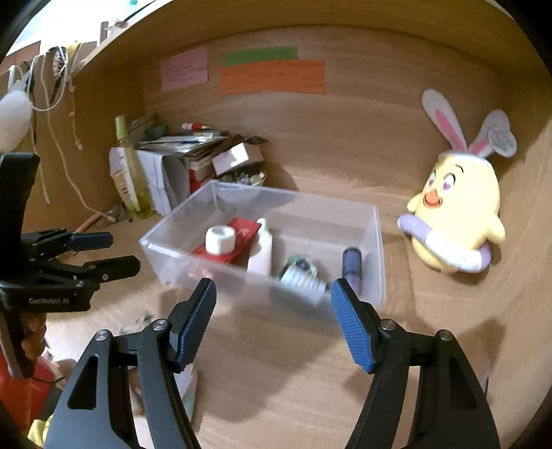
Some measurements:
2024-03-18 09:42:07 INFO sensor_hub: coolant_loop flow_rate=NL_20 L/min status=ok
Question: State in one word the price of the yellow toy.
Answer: Unknown

Question: Is the red box seen at (242, 231) located more distant from the camera compared to the point at (238, 397)?
Answer: yes

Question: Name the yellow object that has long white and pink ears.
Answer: A plush toy

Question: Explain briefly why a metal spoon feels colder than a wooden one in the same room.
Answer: Metal conducts heat away from your hand faster than wood does.

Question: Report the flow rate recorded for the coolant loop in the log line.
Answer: The coolant loop's flow rate was NL_20 L/min.

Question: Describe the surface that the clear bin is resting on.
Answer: The bin is resting on a light wooden surface.

